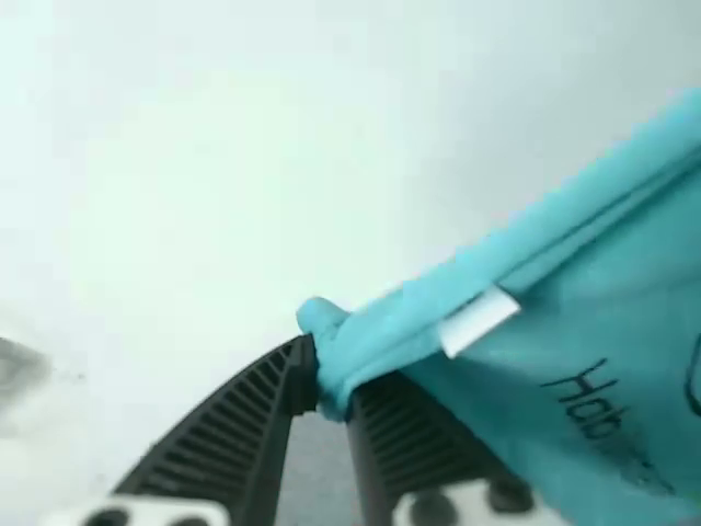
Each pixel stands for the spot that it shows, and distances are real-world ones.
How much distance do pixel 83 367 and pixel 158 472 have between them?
492mm

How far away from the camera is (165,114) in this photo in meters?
0.446

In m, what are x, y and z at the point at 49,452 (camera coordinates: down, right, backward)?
(0.200, -0.319, -0.529)

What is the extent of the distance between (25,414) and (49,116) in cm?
30.3

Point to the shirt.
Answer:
(570, 330)

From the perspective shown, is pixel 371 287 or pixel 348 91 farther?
pixel 371 287

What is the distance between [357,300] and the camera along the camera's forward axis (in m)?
0.538

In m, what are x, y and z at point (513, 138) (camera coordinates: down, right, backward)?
(-0.127, 0.166, -0.501)

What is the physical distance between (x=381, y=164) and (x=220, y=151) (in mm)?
155

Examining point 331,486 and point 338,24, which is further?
point 331,486

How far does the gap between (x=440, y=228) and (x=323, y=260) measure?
129 millimetres

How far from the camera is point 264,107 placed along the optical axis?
1.485 ft

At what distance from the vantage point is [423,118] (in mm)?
475

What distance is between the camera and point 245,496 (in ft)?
0.262

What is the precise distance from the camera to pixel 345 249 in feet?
1.665

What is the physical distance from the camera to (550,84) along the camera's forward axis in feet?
1.569

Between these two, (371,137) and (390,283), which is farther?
(390,283)

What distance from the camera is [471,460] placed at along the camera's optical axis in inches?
3.45
